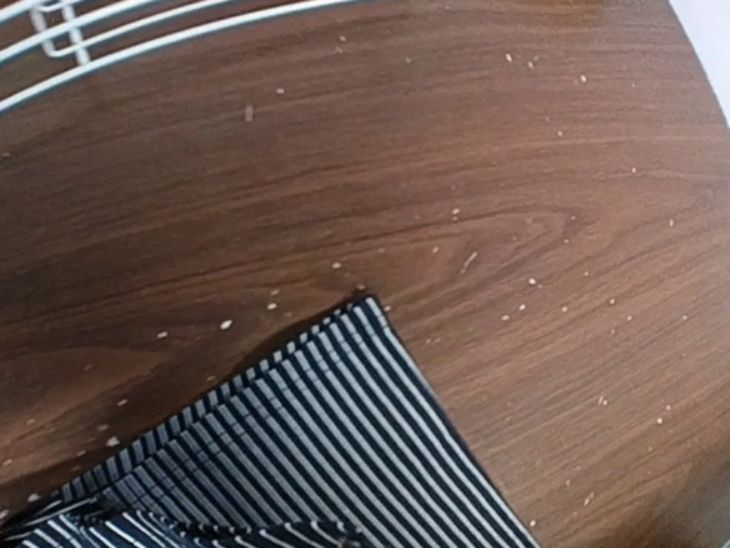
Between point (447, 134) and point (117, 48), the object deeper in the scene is point (447, 134).
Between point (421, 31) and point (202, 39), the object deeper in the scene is point (421, 31).
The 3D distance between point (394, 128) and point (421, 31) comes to 7 cm.
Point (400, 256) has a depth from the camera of 24 cm.
